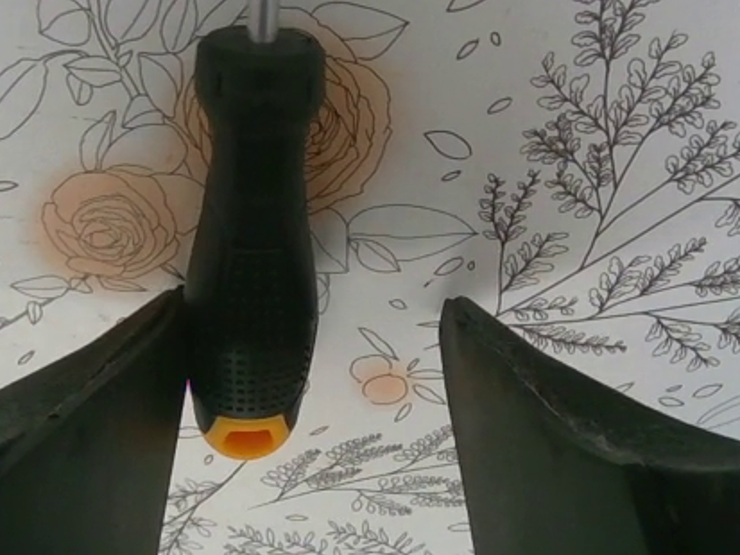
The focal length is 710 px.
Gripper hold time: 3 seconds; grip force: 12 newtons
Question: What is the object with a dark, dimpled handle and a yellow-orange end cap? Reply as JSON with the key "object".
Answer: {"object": "screwdriver"}

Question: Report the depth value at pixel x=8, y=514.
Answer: 6.5 centimeters.

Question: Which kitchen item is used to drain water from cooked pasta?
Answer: A colander

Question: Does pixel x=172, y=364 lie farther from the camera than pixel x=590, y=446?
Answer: Yes.

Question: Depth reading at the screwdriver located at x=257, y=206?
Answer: 11.5 centimeters.

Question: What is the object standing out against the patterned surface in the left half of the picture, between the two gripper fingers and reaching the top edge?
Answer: A screwdriver

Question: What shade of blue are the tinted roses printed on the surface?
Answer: They aren't blue; they're peachy orange

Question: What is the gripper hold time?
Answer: 3 seconds

